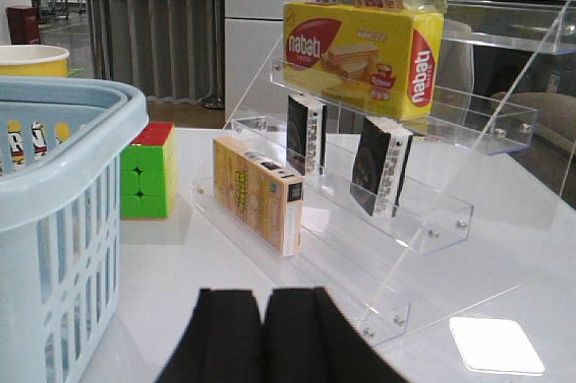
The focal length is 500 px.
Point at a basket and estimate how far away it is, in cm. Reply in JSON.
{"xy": [26, 148], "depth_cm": 39.8}
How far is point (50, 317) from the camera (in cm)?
27.5
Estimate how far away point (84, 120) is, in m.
0.386
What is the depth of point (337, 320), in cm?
9.8
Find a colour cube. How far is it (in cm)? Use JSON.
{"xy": [149, 162], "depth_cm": 54.8}
